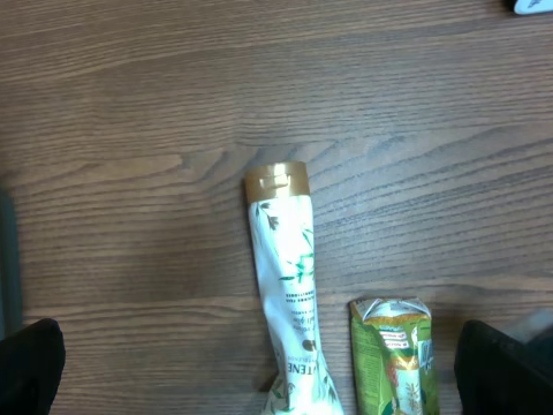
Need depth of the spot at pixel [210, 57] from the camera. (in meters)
Roughly 0.324 meters from the viewpoint.
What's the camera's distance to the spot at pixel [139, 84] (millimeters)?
It's 323 millimeters away.
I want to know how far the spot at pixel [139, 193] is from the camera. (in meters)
0.316 meters or so.
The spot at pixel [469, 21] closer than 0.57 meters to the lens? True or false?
True.
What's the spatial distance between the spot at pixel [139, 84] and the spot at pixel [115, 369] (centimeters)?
Estimated: 24.6 centimeters.
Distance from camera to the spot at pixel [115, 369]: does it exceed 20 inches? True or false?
False.
